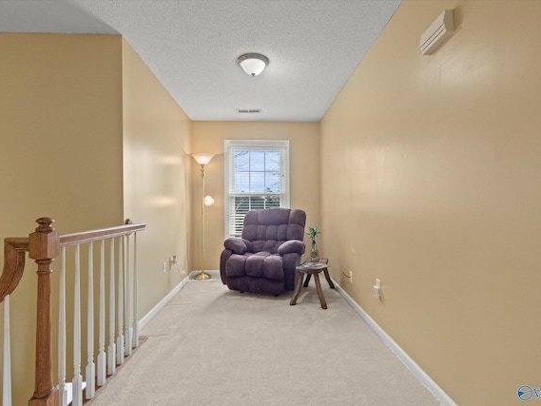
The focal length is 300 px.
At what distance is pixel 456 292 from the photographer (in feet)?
4.79

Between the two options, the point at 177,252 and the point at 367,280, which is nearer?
the point at 367,280

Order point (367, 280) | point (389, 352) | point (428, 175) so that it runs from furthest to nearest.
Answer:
1. point (367, 280)
2. point (389, 352)
3. point (428, 175)

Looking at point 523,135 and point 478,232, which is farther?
point 478,232

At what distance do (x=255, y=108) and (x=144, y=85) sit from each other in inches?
67.4

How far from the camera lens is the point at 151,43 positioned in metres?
2.57

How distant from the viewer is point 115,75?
248 centimetres

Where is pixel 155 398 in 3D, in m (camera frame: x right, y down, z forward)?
(-0.64, 1.10, 1.69)

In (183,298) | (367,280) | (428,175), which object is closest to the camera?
(428,175)

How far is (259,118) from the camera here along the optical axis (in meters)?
4.78

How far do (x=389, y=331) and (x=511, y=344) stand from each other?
1.18 m

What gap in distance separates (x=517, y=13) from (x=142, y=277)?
9.97 feet

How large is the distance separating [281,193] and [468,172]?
3.67 meters

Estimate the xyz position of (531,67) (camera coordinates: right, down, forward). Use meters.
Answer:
(0.90, -0.47, 1.03)

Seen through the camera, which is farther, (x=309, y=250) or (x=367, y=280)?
(x=309, y=250)

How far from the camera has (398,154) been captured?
2.07 metres

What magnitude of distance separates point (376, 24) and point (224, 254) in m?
2.89

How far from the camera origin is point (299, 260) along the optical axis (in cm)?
373

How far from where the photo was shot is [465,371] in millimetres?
1398

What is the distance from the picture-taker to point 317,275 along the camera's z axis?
3.22 m

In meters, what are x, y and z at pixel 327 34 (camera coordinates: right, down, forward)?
(0.46, -1.37, 2.44)

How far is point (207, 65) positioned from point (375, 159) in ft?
6.06

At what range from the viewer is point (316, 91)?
3681 millimetres
